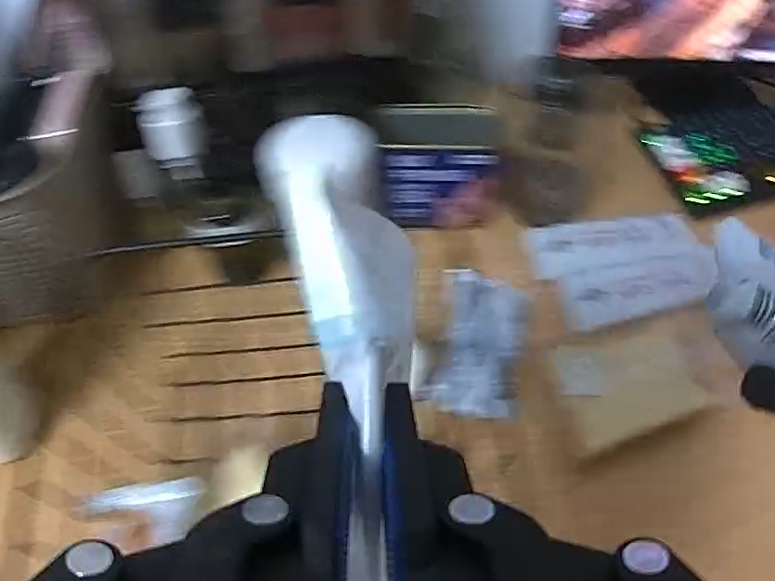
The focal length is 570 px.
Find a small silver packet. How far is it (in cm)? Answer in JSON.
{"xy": [478, 352], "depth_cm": 34.1}
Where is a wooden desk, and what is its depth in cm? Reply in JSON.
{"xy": [689, 498], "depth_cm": 28.5}
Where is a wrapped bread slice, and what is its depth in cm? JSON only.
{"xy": [629, 395], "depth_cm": 32.0}
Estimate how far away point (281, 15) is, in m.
0.380
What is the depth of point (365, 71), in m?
0.420
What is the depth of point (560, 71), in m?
0.428
